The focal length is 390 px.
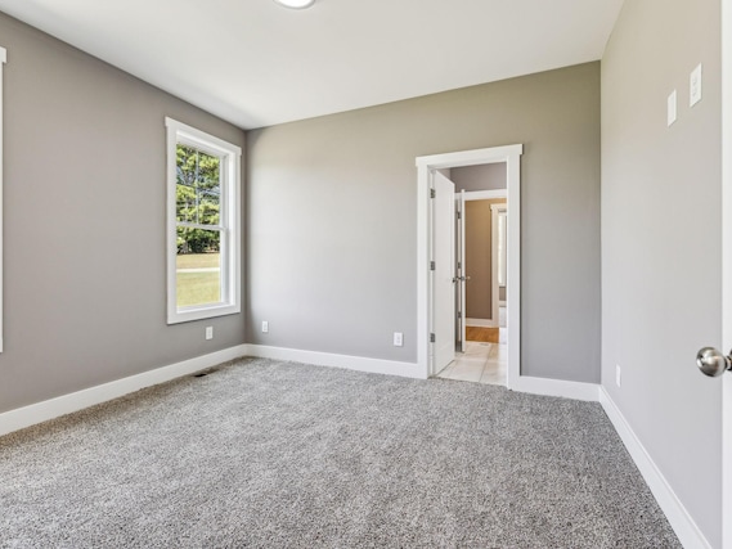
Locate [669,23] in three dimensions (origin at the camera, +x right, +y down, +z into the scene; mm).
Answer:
(1261, -1041, 1616)

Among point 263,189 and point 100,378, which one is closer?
point 100,378

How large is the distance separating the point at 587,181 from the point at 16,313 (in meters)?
4.01

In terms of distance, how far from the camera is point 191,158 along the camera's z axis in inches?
150

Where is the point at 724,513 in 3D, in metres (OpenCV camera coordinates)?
(0.68, 0.45, 0.74)

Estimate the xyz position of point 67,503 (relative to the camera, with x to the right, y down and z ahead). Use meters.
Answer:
(-1.32, 1.01, 1.71)

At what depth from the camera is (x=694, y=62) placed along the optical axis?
1.40 m

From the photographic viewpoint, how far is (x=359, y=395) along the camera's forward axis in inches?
122

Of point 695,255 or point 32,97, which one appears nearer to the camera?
point 695,255

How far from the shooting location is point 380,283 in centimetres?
373

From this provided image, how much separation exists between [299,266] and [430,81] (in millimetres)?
2145

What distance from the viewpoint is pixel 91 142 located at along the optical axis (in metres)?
2.86

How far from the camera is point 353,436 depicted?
2.36 metres

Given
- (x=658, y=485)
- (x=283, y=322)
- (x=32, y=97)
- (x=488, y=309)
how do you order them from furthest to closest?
(x=488, y=309) → (x=283, y=322) → (x=32, y=97) → (x=658, y=485)

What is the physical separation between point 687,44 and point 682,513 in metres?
1.76

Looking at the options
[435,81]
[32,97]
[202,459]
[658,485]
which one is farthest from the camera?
[435,81]

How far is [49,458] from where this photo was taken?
2.10 m

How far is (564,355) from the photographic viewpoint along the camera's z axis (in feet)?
9.90

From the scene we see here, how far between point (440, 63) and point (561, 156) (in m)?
1.17

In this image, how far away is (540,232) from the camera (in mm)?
3088

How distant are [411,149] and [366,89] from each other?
25.6 inches

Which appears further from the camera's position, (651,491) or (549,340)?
(549,340)

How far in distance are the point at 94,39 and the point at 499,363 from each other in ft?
14.4
